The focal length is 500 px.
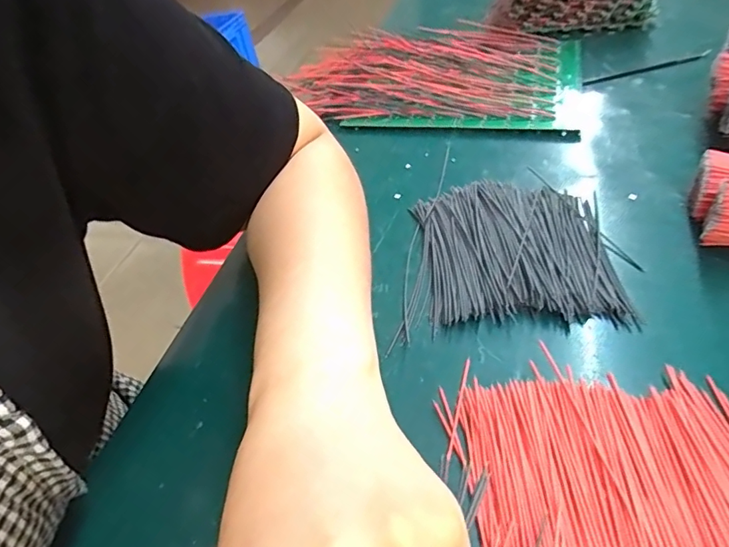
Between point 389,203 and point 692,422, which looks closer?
point 692,422

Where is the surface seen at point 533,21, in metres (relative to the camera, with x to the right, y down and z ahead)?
(0.190, -0.284, 0.567)

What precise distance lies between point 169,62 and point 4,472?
163 mm

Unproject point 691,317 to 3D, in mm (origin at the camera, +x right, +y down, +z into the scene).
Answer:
(180, 24, 277)

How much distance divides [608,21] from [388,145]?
0.326 meters

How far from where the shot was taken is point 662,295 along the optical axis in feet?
0.952

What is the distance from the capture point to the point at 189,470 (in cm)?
24.7

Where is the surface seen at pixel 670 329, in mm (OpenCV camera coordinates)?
(167, 31, 273)

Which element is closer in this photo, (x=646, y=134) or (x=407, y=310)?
(x=407, y=310)

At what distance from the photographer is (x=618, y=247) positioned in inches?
12.60

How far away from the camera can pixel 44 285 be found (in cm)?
19.8

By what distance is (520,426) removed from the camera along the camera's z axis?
232mm

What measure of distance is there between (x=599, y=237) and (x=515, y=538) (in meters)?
0.201

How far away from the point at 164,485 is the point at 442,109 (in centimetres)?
37.1

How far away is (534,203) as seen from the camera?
1.146 feet

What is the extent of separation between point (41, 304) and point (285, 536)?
0.145 meters

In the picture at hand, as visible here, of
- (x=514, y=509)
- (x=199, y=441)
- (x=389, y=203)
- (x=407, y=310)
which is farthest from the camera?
(x=389, y=203)

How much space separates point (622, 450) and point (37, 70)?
267 mm

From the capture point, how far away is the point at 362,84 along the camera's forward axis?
0.515 meters

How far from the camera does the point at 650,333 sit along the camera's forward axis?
274 mm

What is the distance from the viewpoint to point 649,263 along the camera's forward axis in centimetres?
30.8

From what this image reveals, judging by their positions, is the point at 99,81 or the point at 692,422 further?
the point at 692,422

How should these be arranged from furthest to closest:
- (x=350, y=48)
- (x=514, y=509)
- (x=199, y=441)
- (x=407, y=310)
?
1. (x=350, y=48)
2. (x=407, y=310)
3. (x=199, y=441)
4. (x=514, y=509)
